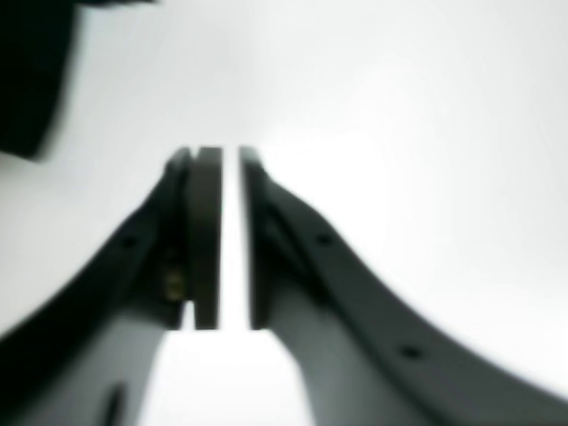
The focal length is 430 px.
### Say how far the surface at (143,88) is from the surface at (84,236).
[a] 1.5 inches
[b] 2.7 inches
b

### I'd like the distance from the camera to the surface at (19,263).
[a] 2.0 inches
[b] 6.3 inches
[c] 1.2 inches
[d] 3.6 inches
b

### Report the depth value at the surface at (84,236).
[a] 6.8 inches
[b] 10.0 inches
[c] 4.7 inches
a

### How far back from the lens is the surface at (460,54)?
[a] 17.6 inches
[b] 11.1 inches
b

